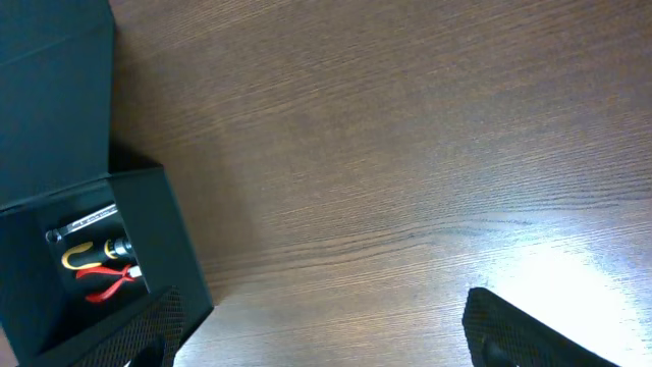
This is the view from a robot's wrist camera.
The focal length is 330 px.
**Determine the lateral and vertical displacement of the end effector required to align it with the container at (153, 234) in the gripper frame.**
left: 18 centimetres; down: 12 centimetres

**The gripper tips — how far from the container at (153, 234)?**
~30 centimetres

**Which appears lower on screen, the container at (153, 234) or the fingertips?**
the fingertips

